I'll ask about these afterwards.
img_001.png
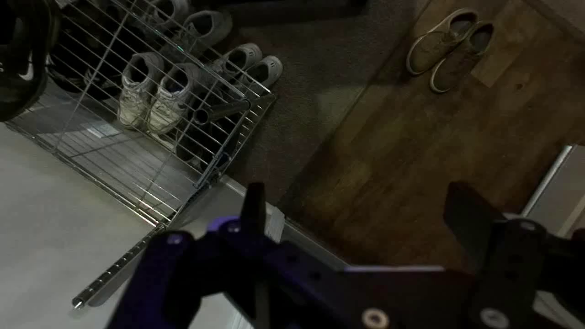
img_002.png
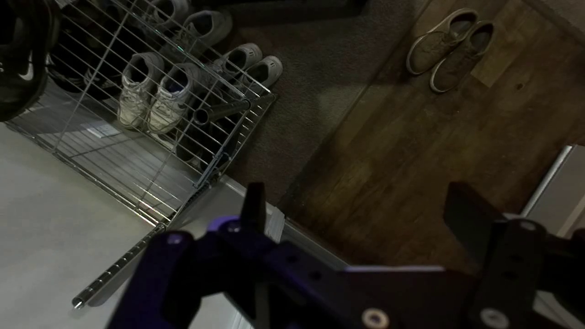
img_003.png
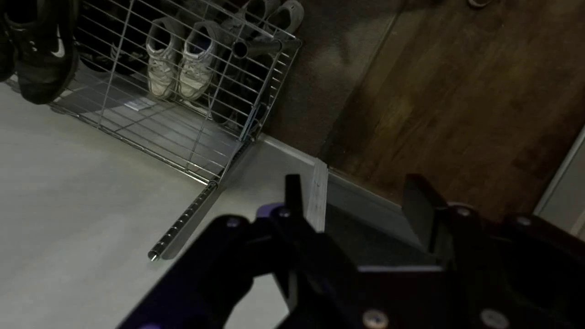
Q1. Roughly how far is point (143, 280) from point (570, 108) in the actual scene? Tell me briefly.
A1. roughly 1.7 meters

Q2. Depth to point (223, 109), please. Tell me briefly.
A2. Point (223, 109) sits about 1.3 meters away.

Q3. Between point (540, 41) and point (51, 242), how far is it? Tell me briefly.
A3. I'd say 1.7 meters.

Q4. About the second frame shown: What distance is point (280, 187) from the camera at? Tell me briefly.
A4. I'd estimate 1.6 meters.

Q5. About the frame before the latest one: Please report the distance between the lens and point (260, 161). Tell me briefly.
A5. 1.5 meters from the camera.

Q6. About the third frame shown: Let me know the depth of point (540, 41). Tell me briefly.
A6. 1.3 meters.

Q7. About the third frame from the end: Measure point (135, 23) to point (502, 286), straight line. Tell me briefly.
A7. ~1.5 meters

